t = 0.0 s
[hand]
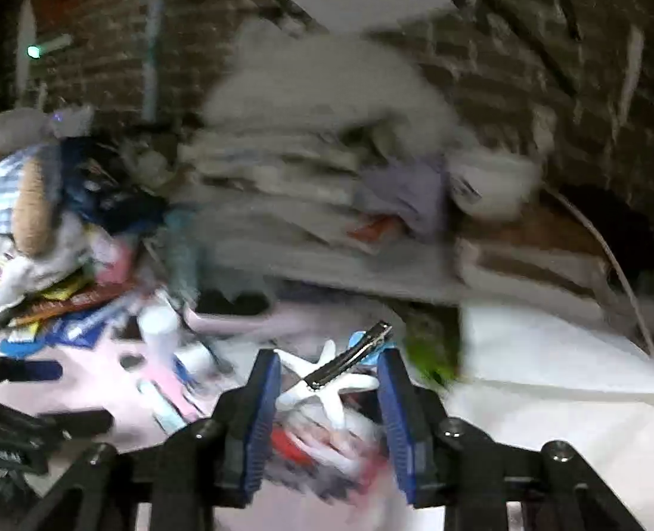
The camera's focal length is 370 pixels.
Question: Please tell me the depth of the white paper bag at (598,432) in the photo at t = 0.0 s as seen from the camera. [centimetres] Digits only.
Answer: 17.0

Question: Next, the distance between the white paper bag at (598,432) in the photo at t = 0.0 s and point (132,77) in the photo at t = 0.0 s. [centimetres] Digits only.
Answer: 108.6

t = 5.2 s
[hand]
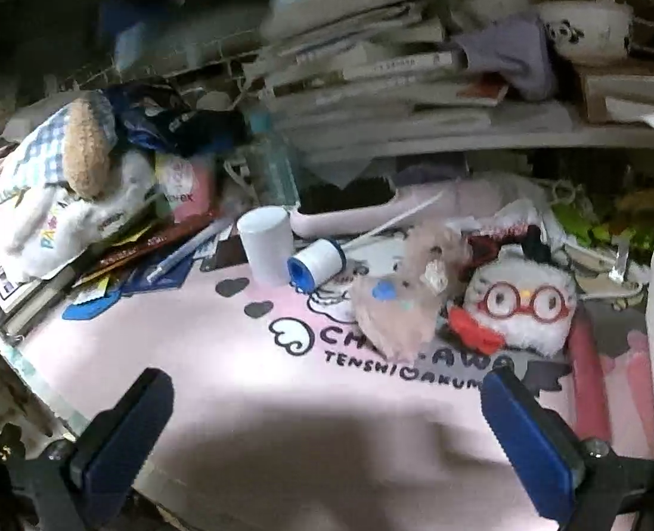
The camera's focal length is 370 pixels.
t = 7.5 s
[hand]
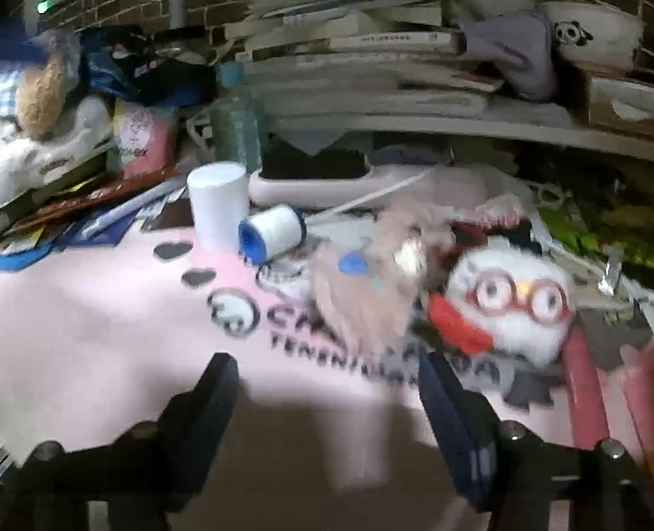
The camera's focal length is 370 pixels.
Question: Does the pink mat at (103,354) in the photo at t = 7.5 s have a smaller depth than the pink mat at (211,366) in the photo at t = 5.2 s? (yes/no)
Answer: yes

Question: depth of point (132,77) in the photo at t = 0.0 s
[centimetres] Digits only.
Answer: 76.2

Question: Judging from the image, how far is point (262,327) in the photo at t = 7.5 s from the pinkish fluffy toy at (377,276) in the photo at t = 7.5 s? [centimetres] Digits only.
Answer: 6.7

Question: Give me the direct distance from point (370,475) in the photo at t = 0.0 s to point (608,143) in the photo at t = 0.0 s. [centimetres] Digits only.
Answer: 66.5

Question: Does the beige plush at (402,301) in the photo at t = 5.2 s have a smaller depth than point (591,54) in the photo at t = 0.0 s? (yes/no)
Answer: yes

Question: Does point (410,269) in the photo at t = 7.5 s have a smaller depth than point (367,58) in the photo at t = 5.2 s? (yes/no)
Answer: yes

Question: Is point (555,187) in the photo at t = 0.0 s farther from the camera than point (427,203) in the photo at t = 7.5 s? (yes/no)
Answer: yes

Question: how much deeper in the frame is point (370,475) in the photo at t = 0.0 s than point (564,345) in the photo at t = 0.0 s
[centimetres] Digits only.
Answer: 6.0

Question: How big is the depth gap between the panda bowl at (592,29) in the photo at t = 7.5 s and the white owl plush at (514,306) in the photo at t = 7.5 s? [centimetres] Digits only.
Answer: 5.8

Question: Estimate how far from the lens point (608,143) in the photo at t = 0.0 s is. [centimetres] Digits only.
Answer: 49.3

